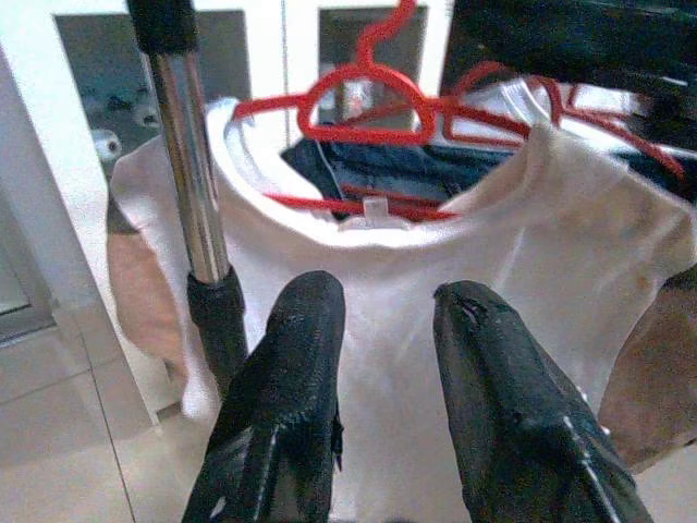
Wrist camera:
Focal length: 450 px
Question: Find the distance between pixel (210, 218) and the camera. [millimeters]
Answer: Pixel (210, 218) sits 223 millimeters from the camera.

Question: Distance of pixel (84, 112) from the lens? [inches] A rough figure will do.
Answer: In camera coordinates, pixel (84, 112) has a depth of 23 inches.

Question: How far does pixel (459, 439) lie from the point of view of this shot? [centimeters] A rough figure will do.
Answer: Pixel (459, 439) is at a depth of 8 centimeters.

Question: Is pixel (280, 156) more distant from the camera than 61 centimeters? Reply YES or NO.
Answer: NO

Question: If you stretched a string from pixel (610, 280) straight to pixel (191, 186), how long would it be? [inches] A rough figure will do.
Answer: Taking depth into account, pixel (610, 280) and pixel (191, 186) are 9 inches apart.

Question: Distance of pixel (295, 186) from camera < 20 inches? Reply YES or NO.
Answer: YES

